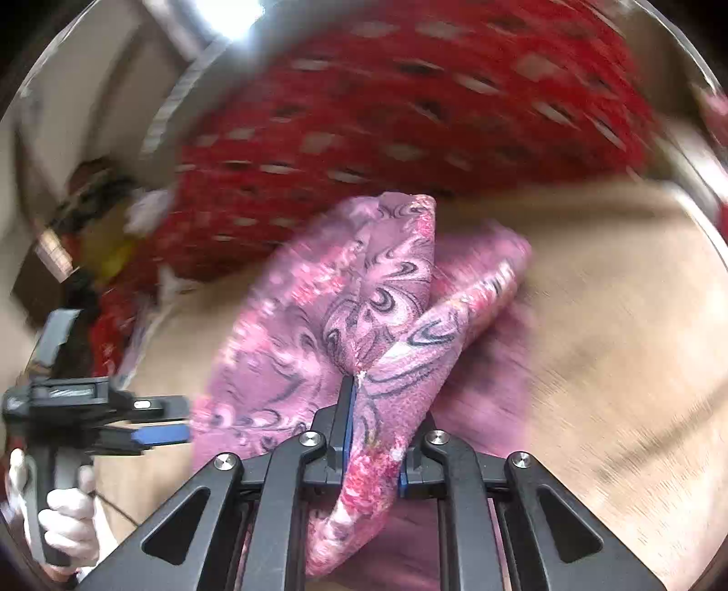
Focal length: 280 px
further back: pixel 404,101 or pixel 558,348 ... Pixel 404,101
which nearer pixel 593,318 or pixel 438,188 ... Pixel 593,318
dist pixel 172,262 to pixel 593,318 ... 0.772 meters
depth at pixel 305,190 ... 0.366 meters
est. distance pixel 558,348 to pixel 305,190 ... 0.361 meters
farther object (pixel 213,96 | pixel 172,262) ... Pixel 172,262
